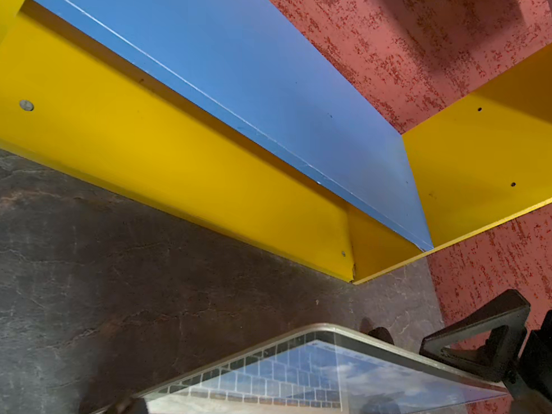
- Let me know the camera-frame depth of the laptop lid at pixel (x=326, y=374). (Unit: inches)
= 8.5
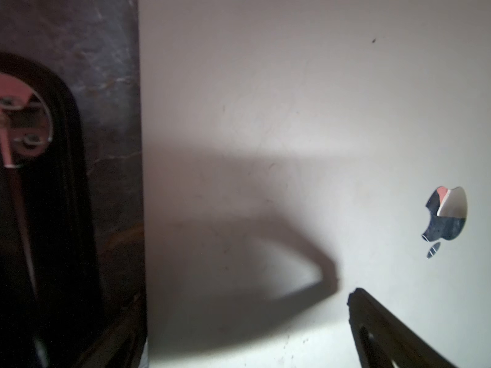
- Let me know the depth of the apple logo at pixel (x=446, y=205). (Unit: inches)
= 4.5
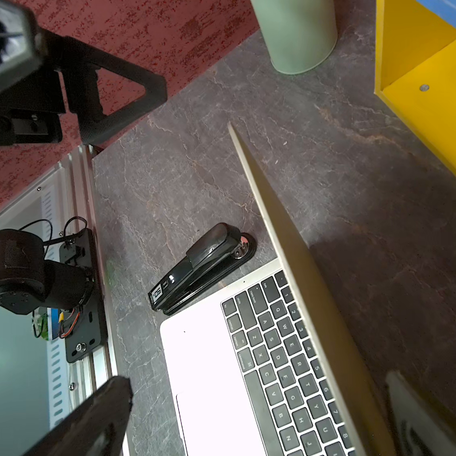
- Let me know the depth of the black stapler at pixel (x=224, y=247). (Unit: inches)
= 12.2
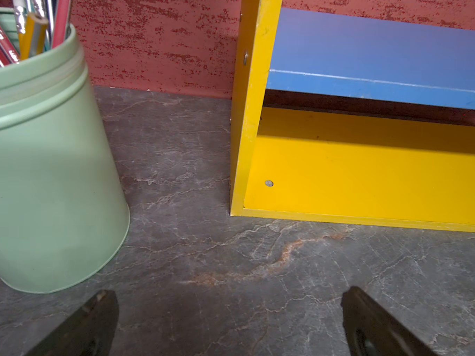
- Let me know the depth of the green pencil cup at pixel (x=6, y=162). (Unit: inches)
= 4.4
